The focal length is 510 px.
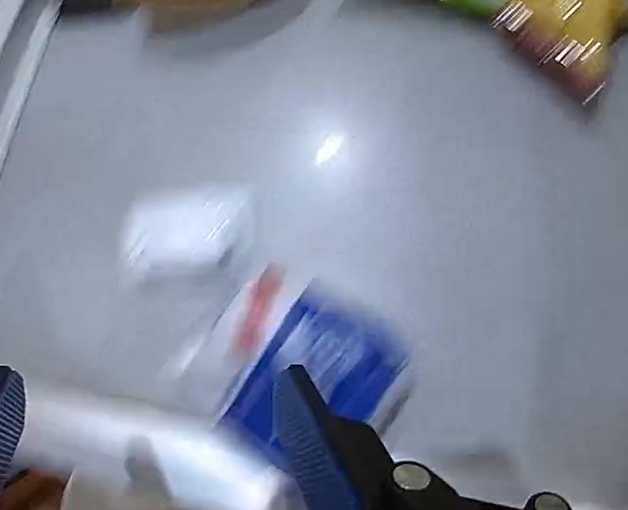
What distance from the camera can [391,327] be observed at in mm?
181

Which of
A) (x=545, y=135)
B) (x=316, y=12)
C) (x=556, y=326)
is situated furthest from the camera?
(x=316, y=12)

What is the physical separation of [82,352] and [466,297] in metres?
0.148

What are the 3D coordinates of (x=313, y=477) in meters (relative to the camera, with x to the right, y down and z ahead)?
(0.002, 0.040, 0.089)

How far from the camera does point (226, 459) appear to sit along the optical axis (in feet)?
0.539

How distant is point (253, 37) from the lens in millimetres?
226

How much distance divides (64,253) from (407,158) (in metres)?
0.148

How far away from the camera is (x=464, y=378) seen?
17.3 centimetres

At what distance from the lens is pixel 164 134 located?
21.3 cm

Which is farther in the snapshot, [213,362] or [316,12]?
[316,12]

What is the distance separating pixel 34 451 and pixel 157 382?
0.189ft

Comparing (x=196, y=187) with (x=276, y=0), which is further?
(x=276, y=0)

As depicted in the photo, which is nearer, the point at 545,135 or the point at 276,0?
the point at 545,135

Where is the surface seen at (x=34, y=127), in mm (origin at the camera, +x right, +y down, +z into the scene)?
(-136, -65, 222)

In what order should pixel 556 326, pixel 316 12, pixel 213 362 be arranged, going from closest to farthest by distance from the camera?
pixel 213 362, pixel 556 326, pixel 316 12

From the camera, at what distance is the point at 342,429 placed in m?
0.092

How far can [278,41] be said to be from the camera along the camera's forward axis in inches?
8.81

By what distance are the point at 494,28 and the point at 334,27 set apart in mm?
78

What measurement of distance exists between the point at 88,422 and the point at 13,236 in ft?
0.315

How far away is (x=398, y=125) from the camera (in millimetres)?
205

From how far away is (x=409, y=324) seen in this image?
18.1 cm

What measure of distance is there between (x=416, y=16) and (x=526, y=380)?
163 millimetres

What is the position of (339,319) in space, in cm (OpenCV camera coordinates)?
(0.8, 1.9, 15.2)
